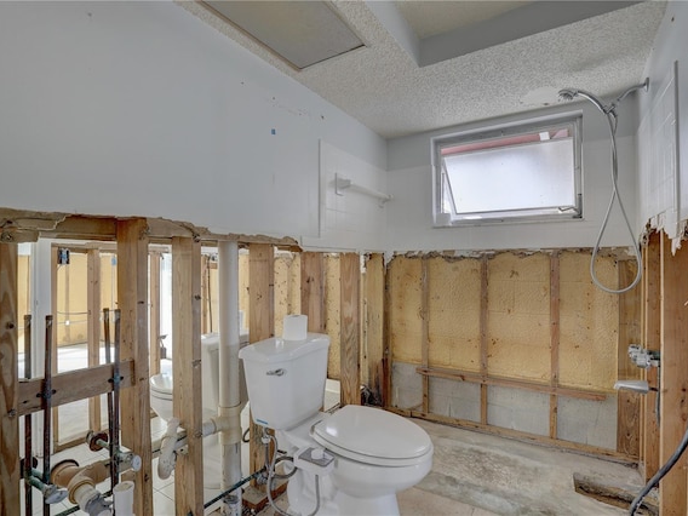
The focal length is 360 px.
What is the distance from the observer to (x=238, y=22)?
4.85 feet

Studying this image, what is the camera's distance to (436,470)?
2162 mm

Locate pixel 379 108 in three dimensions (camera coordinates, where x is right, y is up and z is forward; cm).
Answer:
(24, 98, 233)

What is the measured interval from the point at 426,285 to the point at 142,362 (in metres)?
2.09

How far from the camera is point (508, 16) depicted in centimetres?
161

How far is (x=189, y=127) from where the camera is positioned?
144cm

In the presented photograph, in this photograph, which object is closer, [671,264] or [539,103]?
[671,264]

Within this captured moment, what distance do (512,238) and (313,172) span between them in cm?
148

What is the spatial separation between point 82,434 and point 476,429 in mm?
2865

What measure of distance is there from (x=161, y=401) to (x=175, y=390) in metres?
0.71

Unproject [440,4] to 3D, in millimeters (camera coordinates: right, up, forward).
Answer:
(435, 1142, 1602)

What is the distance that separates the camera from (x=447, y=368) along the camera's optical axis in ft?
9.09

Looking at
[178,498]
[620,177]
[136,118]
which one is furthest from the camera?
[620,177]

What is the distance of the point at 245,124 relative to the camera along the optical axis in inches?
66.6

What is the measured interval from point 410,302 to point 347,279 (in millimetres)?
598

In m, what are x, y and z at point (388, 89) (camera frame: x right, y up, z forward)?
(0.26, 0.98, 2.06)

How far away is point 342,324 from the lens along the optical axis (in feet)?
8.84

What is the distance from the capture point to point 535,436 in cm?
247

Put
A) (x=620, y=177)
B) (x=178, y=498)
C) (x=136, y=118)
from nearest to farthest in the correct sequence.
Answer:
(x=136, y=118)
(x=178, y=498)
(x=620, y=177)

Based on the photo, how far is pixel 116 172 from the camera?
122 cm

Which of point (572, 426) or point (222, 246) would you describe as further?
point (572, 426)

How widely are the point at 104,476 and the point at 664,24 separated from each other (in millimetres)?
2704
